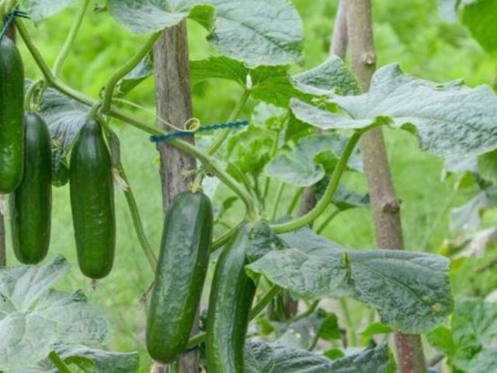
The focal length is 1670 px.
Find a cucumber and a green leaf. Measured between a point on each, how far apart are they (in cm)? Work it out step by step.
Cucumber: at (179, 275), depth: about 147.0 cm
Green leaf: at (363, 278), depth: about 150.8 cm
Offset in the image plane: about 16.6 cm
Depth offset = 150.8 - 147.0 = 3.8 cm
Distance = sqrt(offset in the image plane^2 + depth offset^2) = sqrt(16.6^2 + 3.8^2) = 17.0 cm
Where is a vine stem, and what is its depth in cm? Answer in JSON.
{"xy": [138, 123], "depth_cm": 153.5}
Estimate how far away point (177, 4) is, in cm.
145.3
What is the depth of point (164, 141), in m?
1.55
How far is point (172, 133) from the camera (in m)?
1.55
